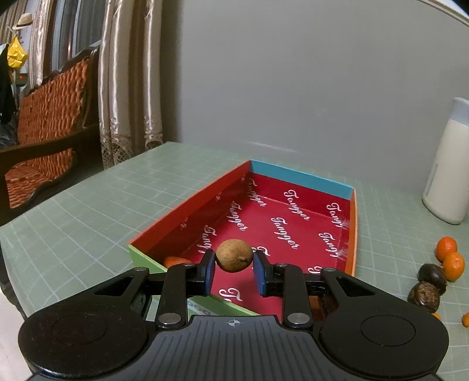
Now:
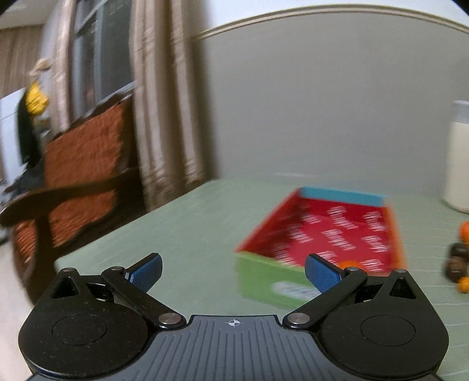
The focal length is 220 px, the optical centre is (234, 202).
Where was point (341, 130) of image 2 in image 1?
[316, 103]
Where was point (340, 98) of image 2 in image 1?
[320, 68]
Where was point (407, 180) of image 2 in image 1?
[384, 171]
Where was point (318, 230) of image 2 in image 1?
[265, 215]
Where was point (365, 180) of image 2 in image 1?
[336, 162]
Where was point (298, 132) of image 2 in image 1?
[267, 99]
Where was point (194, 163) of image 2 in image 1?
[152, 123]
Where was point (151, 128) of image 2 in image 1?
[111, 84]
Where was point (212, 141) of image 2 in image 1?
[174, 100]
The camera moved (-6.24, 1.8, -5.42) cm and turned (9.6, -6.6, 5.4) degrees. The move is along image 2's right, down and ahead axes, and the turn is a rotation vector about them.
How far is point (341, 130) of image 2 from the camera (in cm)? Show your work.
Match in image 1: (316, 103)
Lens distortion: too large to triangulate
Depth ≈ 55.4 cm
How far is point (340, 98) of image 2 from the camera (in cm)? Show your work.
Match in image 1: (320, 68)
Lens distortion: too large to triangulate
Depth ≈ 52.2 cm
